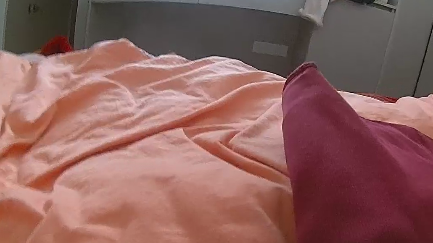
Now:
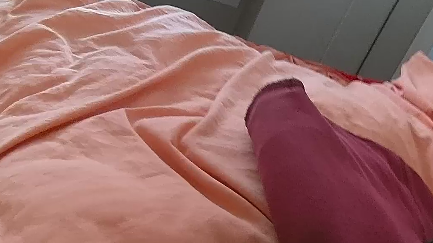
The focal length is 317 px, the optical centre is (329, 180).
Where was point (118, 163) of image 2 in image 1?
[176, 157]
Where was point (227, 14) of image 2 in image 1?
[277, 64]
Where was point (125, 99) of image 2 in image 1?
[182, 123]
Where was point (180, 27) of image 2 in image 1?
[228, 70]
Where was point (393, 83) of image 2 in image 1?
out of view
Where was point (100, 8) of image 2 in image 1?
[153, 63]
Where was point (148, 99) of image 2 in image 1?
[202, 122]
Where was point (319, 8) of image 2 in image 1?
[362, 42]
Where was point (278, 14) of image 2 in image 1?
[324, 55]
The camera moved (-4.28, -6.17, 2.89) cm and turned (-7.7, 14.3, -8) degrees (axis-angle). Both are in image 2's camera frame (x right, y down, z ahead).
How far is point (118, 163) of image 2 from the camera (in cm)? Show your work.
In image 1: (176, 157)
Lens distortion: too large to triangulate
Estimated depth ≈ 17.6 cm
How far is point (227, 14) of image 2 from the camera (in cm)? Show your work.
In image 1: (277, 64)
Lens distortion: too large to triangulate
Estimated depth ≈ 183.0 cm
